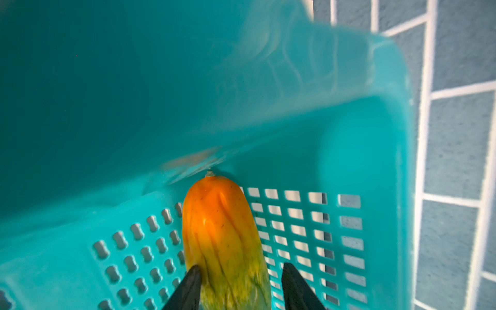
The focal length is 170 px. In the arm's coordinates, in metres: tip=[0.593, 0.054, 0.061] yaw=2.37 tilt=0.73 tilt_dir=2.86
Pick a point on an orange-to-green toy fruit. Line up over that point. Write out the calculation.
Orange-to-green toy fruit: pixel (223, 244)
Where the gripper would land: (239, 270)
Gap right in the picture ~ -0.009 m
Gap up in the picture ~ 0.015 m
Picture right, in the arm's axes = (cos(yaw), sin(yaw)) = (cos(2.37), sin(2.37)) = (-0.717, 0.697)
Picture up, in the arm's axes = (-sin(yaw), cos(yaw)) = (-0.697, -0.717)
Move = gap right * picture right + gap up * picture up = -0.009 * (-0.717, 0.697) + 0.015 * (-0.697, -0.717) = (-0.004, -0.017) m
Target = tip + move = (0.593, 0.054) + (-0.004, -0.017) = (0.589, 0.037) m
Length of the move = sqrt((-0.004)**2 + (-0.017)**2) = 0.017 m
Lined up already (within 0.02 m)? 0.017 < 0.02, so yes
